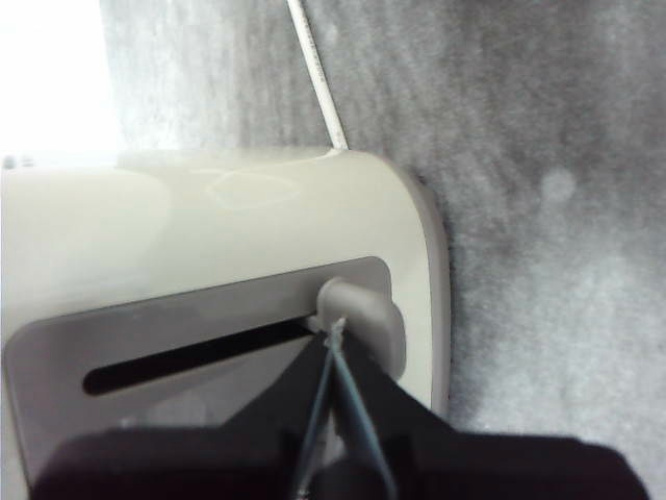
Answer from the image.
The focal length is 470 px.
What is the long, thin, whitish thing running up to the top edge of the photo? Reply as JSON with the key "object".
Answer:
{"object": "cord"}
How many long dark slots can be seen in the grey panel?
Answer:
Just one
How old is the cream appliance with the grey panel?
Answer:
I can't tell its age from the photo.
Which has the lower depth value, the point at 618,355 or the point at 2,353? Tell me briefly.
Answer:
The point at 2,353 is nearer.
